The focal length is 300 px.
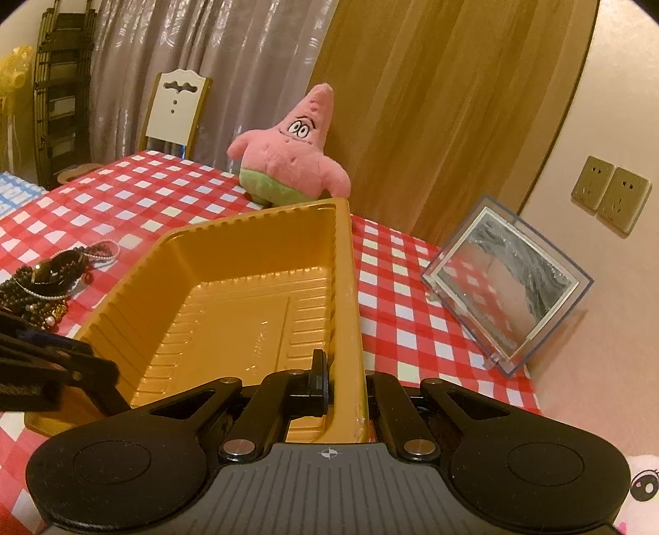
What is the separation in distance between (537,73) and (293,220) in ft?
1.924

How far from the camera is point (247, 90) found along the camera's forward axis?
4.078 ft

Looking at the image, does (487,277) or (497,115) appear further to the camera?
(497,115)

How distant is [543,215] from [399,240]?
301mm

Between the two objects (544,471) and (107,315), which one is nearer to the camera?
(544,471)

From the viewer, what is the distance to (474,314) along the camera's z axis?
40.6 cm

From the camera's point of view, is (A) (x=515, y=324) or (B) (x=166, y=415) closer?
(B) (x=166, y=415)

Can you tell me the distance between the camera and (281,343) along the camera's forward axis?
0.720 feet

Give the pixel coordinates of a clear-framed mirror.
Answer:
(506, 283)

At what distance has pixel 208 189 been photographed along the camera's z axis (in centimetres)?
53.5

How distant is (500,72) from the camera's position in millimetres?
415

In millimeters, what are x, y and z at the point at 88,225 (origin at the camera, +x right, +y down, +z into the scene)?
(-348, -85, 338)

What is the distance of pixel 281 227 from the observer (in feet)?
0.928

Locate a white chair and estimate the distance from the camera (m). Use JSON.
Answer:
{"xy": [177, 110], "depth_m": 1.246}

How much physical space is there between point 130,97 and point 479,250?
1941 millimetres

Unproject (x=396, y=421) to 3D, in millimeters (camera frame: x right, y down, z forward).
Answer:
(16, 32, 66)

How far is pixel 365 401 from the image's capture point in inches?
3.71

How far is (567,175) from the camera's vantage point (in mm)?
409

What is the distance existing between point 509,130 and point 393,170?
10.29 inches
